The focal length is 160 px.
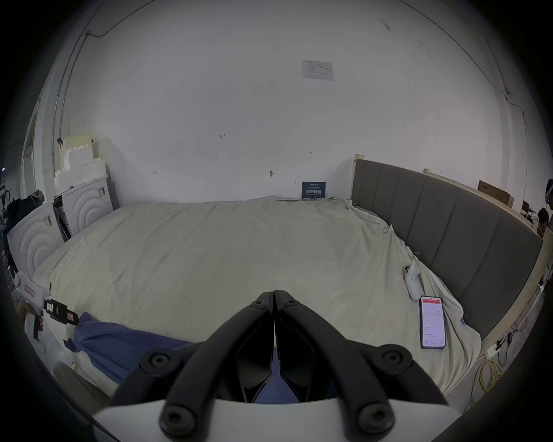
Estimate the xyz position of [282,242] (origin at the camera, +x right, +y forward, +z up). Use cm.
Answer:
(1.9, 60.4, -7.7)

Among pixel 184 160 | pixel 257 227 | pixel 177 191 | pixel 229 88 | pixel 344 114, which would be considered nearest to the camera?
pixel 257 227

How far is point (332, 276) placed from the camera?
1.436 ft

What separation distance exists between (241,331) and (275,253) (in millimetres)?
485

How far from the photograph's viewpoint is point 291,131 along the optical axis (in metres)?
0.998

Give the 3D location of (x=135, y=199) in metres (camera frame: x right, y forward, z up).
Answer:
(-1.341, 1.162, 0.208)

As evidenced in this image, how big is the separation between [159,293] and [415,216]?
881 mm

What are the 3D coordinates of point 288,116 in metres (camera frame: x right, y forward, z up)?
(0.080, 0.956, 0.703)

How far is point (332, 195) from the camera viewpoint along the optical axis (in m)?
1.184

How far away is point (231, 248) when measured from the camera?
1.871 ft

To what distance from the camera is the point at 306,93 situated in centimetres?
88.1

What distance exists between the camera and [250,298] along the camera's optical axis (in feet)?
1.246

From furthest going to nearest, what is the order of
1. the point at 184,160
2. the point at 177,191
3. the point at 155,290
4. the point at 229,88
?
the point at 177,191, the point at 184,160, the point at 229,88, the point at 155,290

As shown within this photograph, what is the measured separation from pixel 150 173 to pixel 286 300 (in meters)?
1.528

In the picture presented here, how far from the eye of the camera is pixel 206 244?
1.925 feet

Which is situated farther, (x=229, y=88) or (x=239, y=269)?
(x=229, y=88)

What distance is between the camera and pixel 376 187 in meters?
0.739

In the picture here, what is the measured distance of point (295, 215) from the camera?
813mm

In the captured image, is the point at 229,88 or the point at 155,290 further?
the point at 229,88

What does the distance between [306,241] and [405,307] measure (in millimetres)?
406

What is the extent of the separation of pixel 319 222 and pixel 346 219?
0.141m

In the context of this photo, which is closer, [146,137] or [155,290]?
[155,290]

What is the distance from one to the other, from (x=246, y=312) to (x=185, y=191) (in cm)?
132.2
